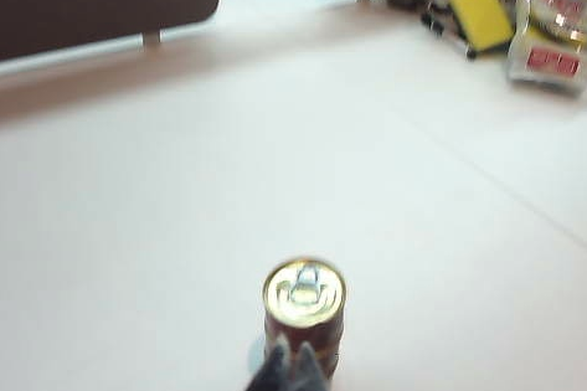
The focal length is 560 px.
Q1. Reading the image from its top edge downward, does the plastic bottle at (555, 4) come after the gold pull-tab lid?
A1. no

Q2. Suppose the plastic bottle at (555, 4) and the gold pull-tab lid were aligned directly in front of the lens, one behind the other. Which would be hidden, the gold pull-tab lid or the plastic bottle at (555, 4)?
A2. the plastic bottle

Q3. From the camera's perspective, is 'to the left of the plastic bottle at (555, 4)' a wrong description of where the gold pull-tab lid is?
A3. no

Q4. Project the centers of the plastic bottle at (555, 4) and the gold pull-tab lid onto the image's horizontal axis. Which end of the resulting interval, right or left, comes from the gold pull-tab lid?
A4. left

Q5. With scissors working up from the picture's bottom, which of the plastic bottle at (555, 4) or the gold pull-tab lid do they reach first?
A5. the gold pull-tab lid

